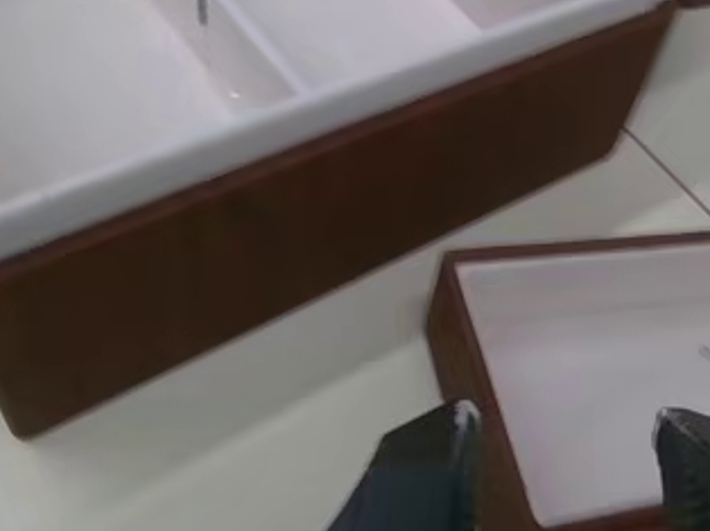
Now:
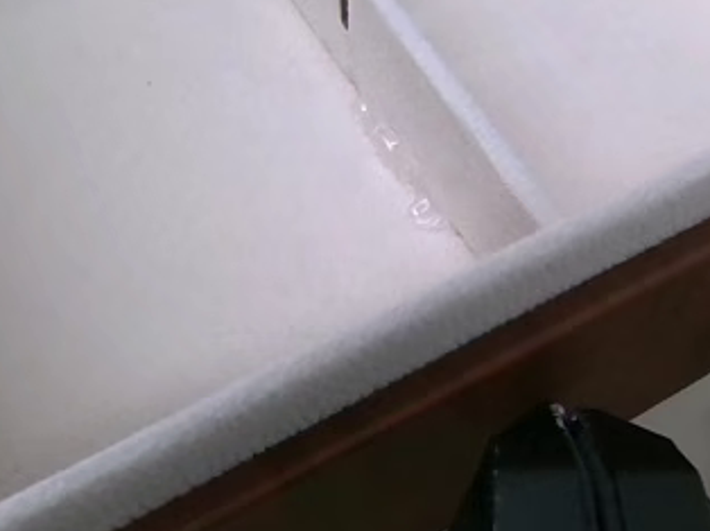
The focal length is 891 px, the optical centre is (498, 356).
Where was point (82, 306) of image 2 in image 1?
[32, 189]
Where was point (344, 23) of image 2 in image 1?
[202, 22]
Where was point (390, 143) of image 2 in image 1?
[234, 95]
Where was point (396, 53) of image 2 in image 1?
[236, 34]
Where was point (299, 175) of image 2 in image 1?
[174, 116]
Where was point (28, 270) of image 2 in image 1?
out of view
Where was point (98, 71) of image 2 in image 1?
[31, 51]
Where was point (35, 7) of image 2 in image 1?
out of view
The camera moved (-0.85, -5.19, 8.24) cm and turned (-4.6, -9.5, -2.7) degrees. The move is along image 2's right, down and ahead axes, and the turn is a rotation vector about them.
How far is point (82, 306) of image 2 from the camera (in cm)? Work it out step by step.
Match in image 1: (32, 189)
Lens distortion: small
Corrected for the turn = (32, 189) rotated by (4.6, 9.5, 2.7) degrees = (209, 110)
Shift in y = 110 − 306 = -196 px
Pixels from centre = 110 − 356 = -246 px
Depth = (focal length × move down − pixels from centre × move ahead) / shift = (891 × (-5.19) − (-246) × 8.24) / (-196) = (-4624.29 − (-2027.04)) / (-196) = -2597.25 / (-196) = 13.3 cm
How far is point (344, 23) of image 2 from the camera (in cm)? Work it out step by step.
Match in image 1: (202, 22)
Lens distortion: small
Corrected for the turn = (202, 22) rotated by (4.6, 9.5, 2.7) degrees = (369, -58)
Shift in y = -58 − 23 = -81 px
Pixels from centre = -58 − 356 = -414 px
Depth = (focal length × move down − pixels from centre × move ahead) / shift = (891 × (-5.19) − (-414) × 8.24) / (-81) = (-4624.29 − (-3411.36)) / (-81) = -1212.93 / (-81) = 15.0 cm
